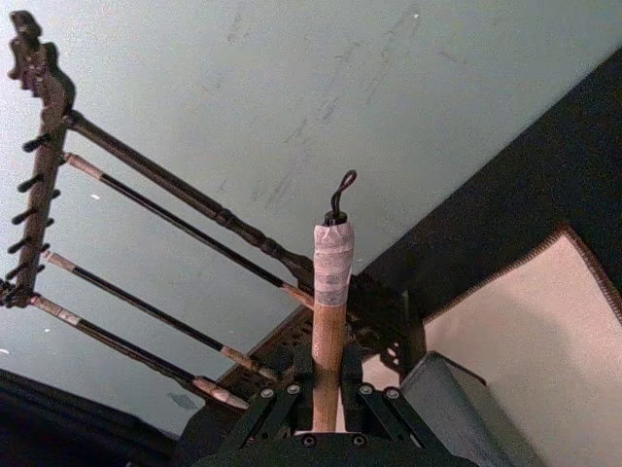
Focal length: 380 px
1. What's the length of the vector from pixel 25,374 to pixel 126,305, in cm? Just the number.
48.2
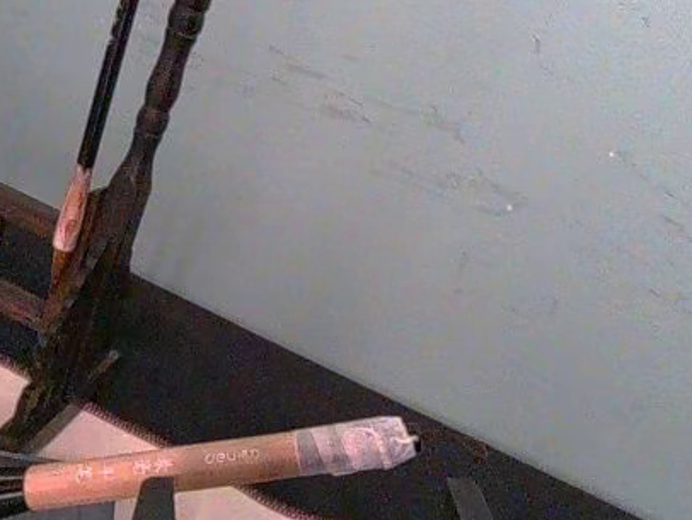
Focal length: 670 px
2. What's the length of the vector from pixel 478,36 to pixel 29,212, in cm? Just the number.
26.4
